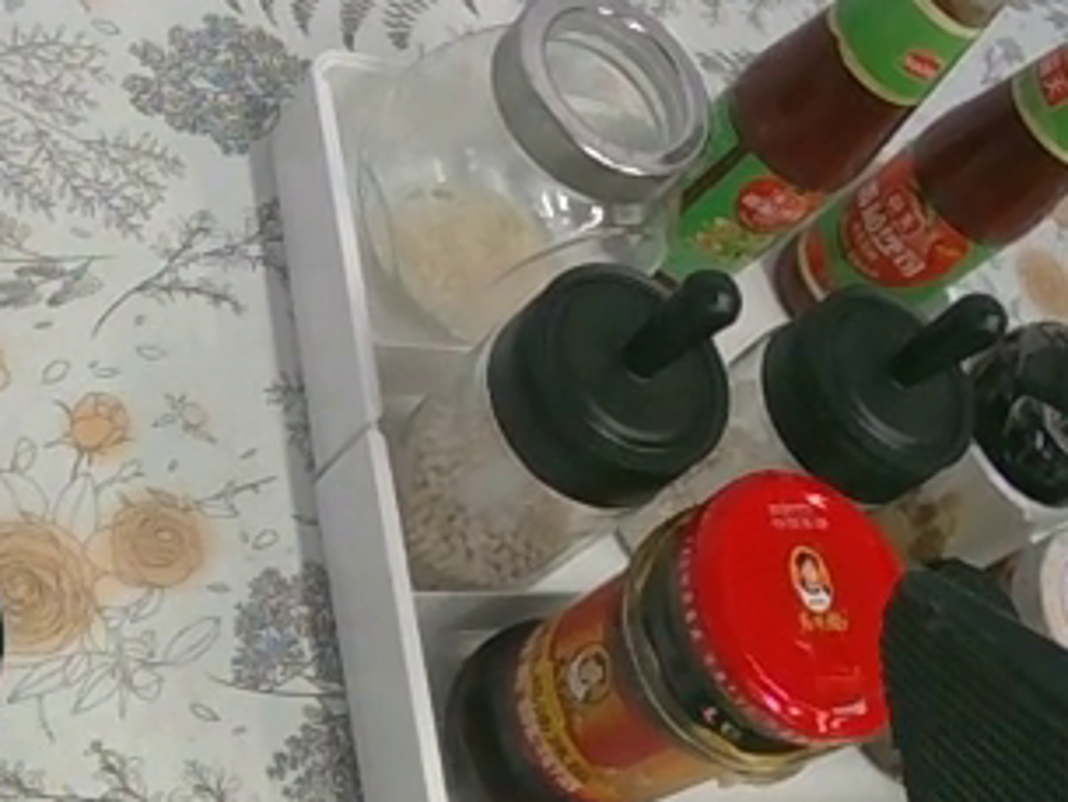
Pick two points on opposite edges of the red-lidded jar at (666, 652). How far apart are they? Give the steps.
Actual size ~ 5.5 cm
Endpoints: (628, 566), (721, 778)
Apparent size = sqrt((721 - 628)**2 + (778 - 566)**2) = 232 px
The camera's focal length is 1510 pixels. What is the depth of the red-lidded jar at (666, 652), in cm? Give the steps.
Depth = focal length * actual size / apparent size = 1510 * 5.5 / 232 = 35.8 cm
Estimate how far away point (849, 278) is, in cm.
56.8
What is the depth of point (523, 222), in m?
0.449
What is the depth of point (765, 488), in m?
0.357
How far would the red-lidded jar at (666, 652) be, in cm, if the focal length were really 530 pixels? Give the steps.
Depth = focal length * actual size / apparent size = 530 * 5.5 / 232 = 12.6 cm
